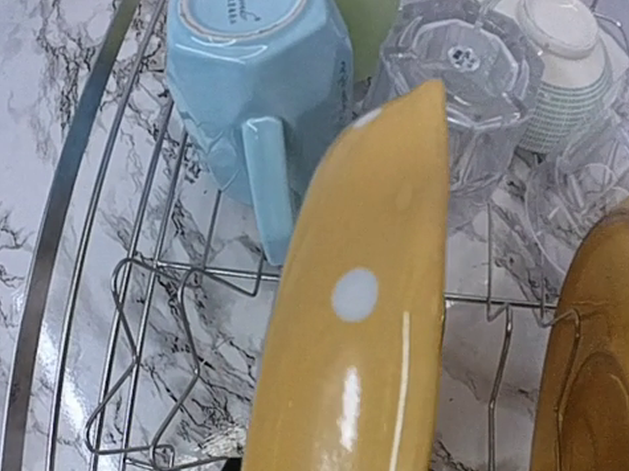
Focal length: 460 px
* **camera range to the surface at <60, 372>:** 0.239 m
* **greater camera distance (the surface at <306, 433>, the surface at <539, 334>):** The surface at <539, 334>
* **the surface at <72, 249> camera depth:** 0.264 m
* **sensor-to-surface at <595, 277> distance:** 0.145 m
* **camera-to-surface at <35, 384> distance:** 0.238 m
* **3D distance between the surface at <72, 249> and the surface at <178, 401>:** 0.119 m
